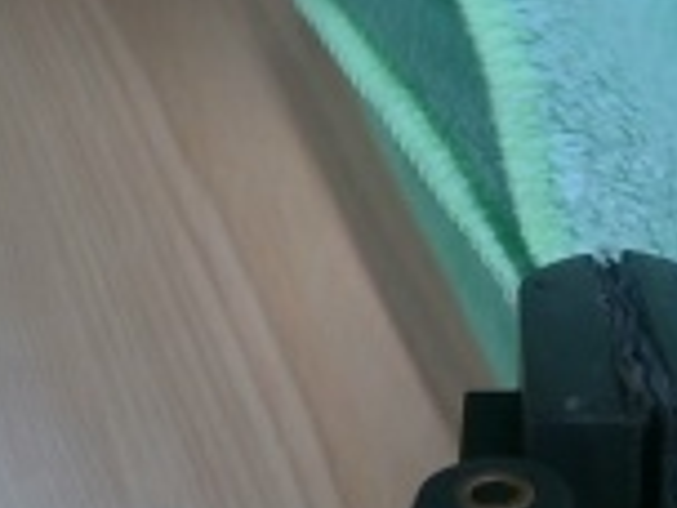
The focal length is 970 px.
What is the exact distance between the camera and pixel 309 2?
17.1 centimetres

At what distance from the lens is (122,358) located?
165 mm

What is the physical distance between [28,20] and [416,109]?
0.090 meters

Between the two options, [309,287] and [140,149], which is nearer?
[309,287]

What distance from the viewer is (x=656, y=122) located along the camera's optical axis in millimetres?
152

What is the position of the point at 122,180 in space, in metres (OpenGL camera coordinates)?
(-0.037, 0.013, -0.182)

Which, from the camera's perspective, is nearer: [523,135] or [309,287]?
[523,135]

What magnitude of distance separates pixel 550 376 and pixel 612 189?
0.066m

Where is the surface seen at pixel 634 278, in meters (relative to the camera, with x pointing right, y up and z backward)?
(0.031, -0.003, -0.097)

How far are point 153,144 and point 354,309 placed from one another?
5.1 centimetres

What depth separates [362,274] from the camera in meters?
0.163

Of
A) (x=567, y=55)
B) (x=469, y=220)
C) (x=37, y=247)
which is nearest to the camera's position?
(x=469, y=220)

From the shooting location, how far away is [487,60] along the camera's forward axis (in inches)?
5.83

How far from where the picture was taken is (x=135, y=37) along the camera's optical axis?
197 millimetres

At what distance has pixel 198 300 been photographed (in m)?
0.167

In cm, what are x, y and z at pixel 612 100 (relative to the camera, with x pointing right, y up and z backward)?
(4.5, 2.5, -15.3)

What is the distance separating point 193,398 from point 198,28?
0.076m

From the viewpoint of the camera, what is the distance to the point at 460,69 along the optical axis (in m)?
0.153

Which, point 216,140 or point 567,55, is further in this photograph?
point 216,140

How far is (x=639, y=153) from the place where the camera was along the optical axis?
0.479 feet

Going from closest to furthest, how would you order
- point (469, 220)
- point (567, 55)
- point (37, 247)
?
point (469, 220) → point (567, 55) → point (37, 247)

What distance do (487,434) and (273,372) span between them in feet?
0.256

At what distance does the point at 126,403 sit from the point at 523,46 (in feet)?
0.278
